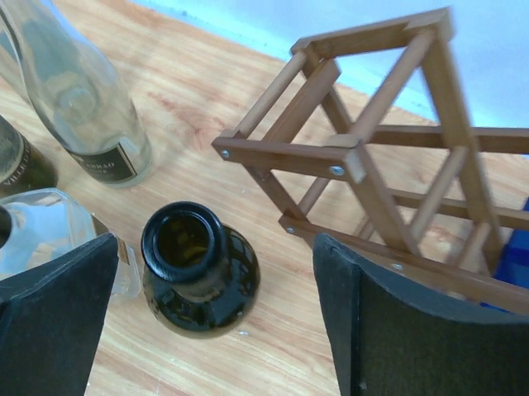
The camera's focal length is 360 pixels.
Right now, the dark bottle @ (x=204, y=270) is 0.8 inches from the gripper tips.
